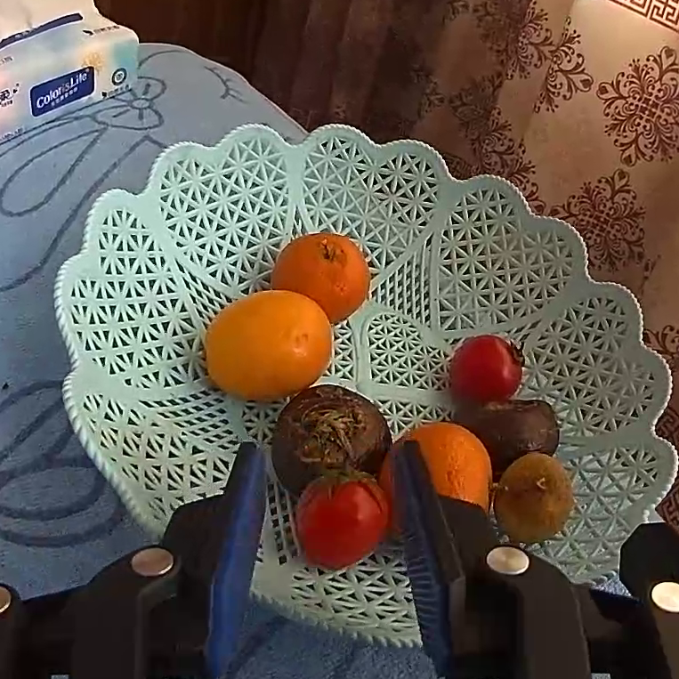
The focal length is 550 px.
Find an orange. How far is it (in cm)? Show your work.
Location: (322, 266)
Endpoints: (284, 246), (367, 296)
Size in pixels = sqrt((367 - 284)^2 + (296 - 246)^2) = 97 px
Physical size: about 3.8 cm
Depth = focal length * physical size / size in pixels = 550 * 3.8 / 97 = 21.5 cm
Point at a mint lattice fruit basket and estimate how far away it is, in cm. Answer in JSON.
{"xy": [460, 254], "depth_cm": 25.4}
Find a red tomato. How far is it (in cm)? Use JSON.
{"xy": [342, 515], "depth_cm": 13.9}
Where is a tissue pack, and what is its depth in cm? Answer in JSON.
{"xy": [30, 53], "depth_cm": 26.8}
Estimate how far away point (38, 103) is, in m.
0.285
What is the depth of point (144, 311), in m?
0.184
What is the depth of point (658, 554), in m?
0.097
